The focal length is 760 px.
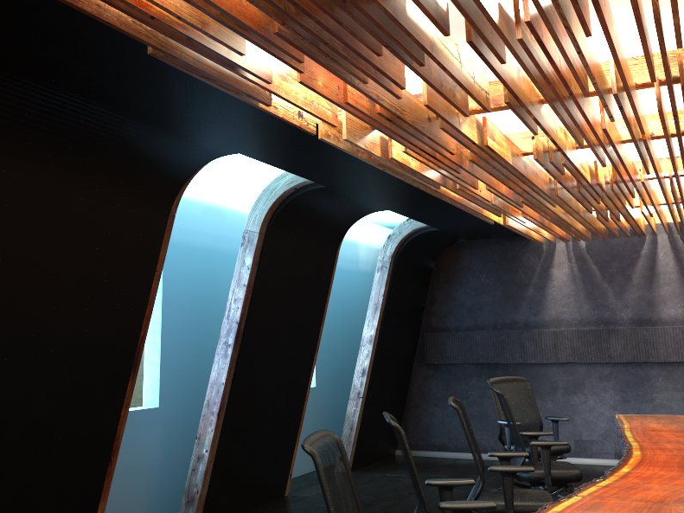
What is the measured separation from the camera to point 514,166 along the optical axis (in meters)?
5.84

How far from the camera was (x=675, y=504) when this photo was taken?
12.9 ft

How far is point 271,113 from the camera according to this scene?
4299 millimetres

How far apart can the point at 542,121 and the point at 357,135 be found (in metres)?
1.20

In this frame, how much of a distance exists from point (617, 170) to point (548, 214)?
210 centimetres

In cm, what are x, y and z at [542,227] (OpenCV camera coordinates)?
(242, -35, 924)

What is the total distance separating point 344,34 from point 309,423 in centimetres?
775

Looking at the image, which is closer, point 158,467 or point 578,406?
point 158,467

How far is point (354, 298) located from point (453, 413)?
219 cm

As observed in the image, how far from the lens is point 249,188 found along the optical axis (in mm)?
9284

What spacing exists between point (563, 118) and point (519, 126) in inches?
101

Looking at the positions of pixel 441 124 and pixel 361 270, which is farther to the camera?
pixel 361 270

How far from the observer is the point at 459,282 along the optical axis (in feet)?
37.4

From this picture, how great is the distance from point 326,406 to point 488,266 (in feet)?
10.1

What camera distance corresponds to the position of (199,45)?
10.6ft

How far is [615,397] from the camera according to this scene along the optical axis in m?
10.4

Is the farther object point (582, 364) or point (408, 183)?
point (582, 364)

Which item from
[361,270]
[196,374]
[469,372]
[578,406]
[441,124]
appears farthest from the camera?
[361,270]

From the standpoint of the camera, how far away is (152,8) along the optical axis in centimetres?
292

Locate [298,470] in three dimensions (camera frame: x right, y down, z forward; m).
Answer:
(-0.55, 2.67, 9.96)

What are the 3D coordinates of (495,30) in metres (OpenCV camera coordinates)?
(0.66, -0.96, 3.18)

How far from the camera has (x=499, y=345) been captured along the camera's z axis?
435 inches

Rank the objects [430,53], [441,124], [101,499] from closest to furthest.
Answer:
[430,53] → [441,124] → [101,499]
